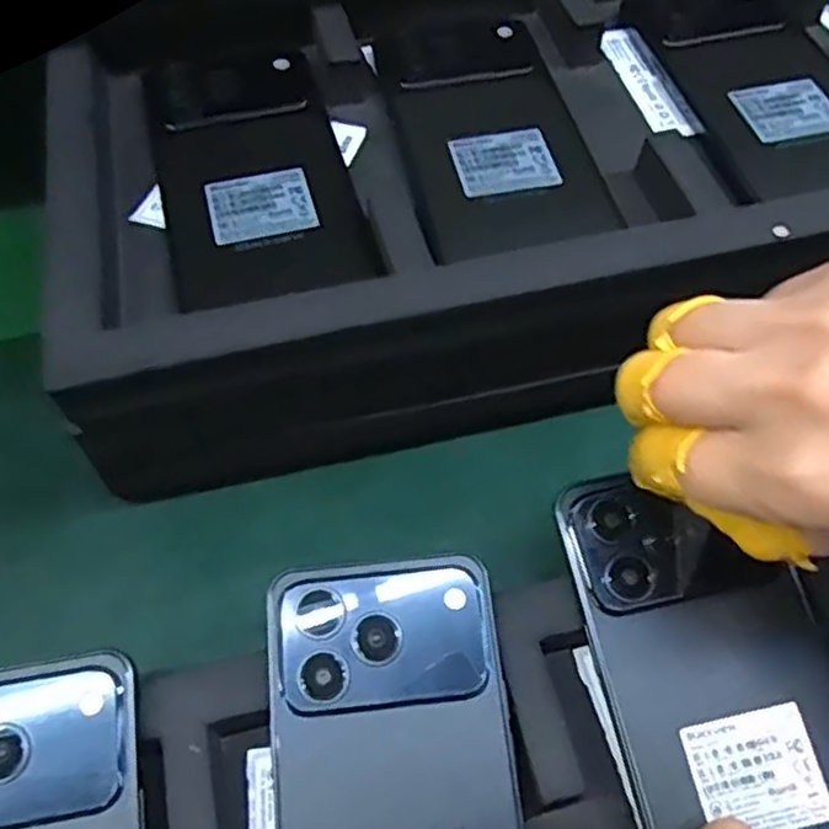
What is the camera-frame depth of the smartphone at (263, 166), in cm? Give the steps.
Opposite edges: (237, 57), (282, 295)
Physical size parallel to the image plane ~ 10.0 cm
Size in the image = sqrt((282 - 237)**2 + (295 - 57)**2) = 242 px
Focal length ~ 800 px
Distance = focal length * physical size / size in the image = 800 * 10.0 / 242 = 33.1 cm
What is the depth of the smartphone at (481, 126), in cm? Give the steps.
Opposite edges: (462, 22), (529, 246)
Physical size parallel to the image plane ~ 10.1 cm
Size in the image = sqrt((529 - 462)**2 + (246 - 22)**2) = 234 px
Distance = focal length * physical size / size in the image = 800 * 10.1 / 234 = 34.5 cm
